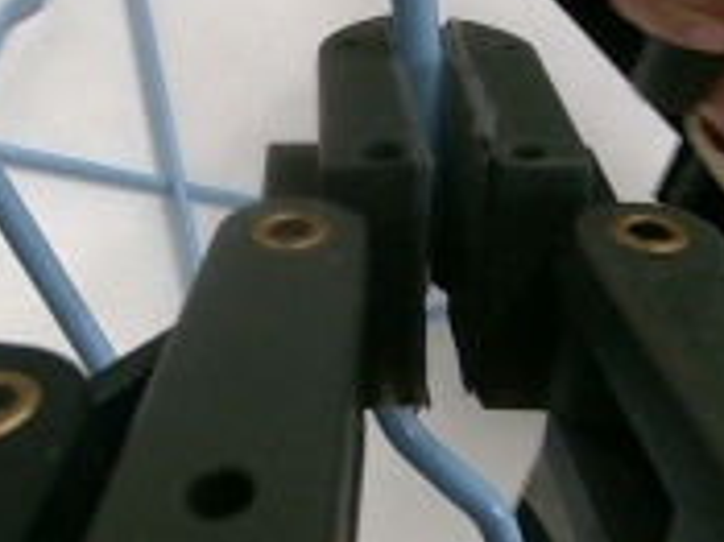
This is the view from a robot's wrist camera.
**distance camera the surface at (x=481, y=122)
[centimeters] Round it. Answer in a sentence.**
Seen from the camera, the surface at (x=481, y=122) lies at a depth of 9 cm.

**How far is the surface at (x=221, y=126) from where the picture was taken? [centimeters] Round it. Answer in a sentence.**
Measured from the camera, the surface at (x=221, y=126) is 33 cm away.

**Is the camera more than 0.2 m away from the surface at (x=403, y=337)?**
No.

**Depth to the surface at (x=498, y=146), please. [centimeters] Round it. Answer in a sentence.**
Along the camera's viewing axis, the surface at (x=498, y=146) is 9 cm out.

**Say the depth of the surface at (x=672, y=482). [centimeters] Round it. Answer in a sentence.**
The surface at (x=672, y=482) sits 6 cm from the camera.

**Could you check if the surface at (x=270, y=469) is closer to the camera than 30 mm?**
No.

